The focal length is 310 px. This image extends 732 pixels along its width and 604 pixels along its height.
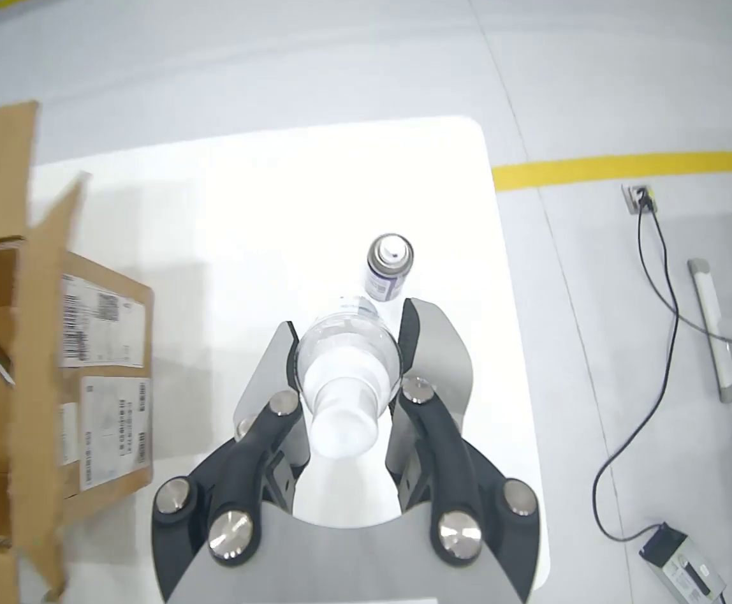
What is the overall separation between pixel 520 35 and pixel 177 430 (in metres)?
1.859

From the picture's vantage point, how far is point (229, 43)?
4.221ft

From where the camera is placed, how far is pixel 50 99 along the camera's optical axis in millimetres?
1237

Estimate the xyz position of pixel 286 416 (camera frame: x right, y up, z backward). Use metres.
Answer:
(-0.022, -0.032, -0.083)

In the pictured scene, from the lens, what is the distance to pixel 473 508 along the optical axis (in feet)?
0.206

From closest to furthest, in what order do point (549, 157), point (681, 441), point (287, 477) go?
point (287, 477)
point (681, 441)
point (549, 157)

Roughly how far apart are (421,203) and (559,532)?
38.61 inches

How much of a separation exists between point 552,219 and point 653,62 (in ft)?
3.521

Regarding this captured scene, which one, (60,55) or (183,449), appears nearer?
(183,449)

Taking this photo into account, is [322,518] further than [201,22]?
No

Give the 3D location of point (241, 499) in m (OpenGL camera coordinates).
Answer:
(-0.026, -0.041, -0.063)

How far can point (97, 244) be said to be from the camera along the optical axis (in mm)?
386

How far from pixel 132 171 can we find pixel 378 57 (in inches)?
49.22

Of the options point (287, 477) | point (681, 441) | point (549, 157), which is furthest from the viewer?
point (549, 157)

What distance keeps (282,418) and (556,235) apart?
1.195 metres

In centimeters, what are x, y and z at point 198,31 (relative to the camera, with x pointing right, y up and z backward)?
(-76.3, 122.8, -130.9)

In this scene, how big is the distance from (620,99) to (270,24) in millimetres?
1551

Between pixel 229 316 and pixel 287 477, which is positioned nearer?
pixel 287 477

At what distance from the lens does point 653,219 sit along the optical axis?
41.80 inches

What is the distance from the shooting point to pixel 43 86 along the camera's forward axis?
125.9 centimetres

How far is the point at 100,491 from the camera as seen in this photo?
256 mm

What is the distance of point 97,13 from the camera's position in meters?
1.373

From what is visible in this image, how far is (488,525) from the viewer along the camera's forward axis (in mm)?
69
